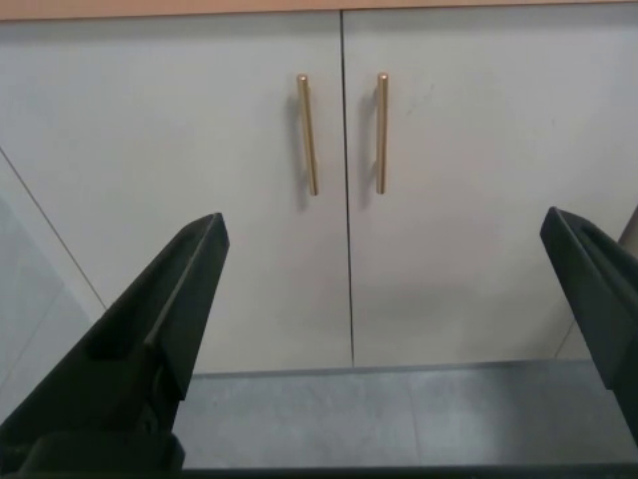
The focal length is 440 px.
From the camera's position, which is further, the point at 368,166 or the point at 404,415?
the point at 404,415

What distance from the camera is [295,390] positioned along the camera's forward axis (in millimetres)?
897

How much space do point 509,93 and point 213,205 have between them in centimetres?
36.8

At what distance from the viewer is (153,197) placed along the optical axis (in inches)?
21.29

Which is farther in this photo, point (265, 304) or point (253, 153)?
point (265, 304)

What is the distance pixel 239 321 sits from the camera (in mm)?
713

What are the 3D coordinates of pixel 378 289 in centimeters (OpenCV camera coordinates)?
(9.1, 7.8, 66.3)

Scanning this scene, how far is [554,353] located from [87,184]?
0.831m

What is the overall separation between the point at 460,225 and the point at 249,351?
0.434 m

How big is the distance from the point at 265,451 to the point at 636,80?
2.685 feet

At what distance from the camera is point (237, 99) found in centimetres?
45.2

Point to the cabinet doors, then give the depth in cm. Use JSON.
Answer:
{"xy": [338, 186], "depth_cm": 53.0}

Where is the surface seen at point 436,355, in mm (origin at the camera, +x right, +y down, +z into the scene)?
(222, 221, 795)

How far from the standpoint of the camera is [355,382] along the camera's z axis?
0.901m

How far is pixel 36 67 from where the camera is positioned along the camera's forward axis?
43.3cm

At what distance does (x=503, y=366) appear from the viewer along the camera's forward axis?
0.897 meters

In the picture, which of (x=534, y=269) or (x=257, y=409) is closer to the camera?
(x=534, y=269)

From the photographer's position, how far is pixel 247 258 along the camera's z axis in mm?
615
